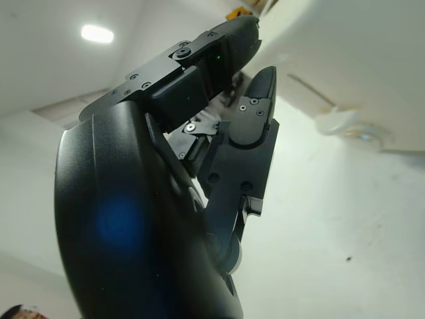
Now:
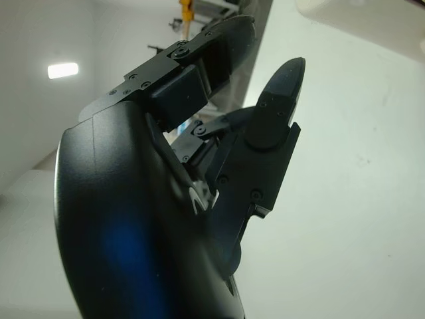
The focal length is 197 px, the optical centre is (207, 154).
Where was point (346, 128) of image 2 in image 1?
[284, 173]
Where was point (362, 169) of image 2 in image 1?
[280, 209]
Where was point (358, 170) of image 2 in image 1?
[278, 209]
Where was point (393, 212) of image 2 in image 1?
[284, 251]
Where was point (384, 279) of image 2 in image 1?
[259, 307]
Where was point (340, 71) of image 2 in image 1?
[299, 125]
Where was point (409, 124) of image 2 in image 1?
[319, 184]
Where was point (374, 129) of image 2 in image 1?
[299, 180]
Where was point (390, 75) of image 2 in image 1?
[325, 141]
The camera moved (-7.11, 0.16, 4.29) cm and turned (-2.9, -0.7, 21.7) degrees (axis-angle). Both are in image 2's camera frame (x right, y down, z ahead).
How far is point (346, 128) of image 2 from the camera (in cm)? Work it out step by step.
Same point in image 1: (284, 173)
Lens distortion: small
Without the rotation = (284, 173) rotated by (2.9, 0.7, -21.7) degrees = (286, 133)
Parallax in x = 286 - 346 = -60 px
Pixels from centre = 286 - 207 = 79 px
Depth = (focal length * move right - pixels from centre * move ahead) / parallax = (197 * (-7.11) - 79 * 4.29) / (-60) = (-1400.67 - 338.91) / (-60) = -1739.58 / (-60) = 29.0 cm
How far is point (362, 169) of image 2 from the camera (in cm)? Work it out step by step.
Same point in image 1: (280, 209)
Lens distortion: small
Without the rotation = (280, 209) rotated by (2.9, 0.7, -21.7) degrees = (295, 168)
Parallax in x = 295 - 362 = -67 px
Pixels from centre = 295 - 207 = 88 px
Depth = (focal length * move right - pixels from centre * move ahead) / parallax = (197 * (-7.11) - 88 * 4.29) / (-67) = (-1400.67 - 377.52) / (-67) = -1778.19 / (-67) = 26.5 cm
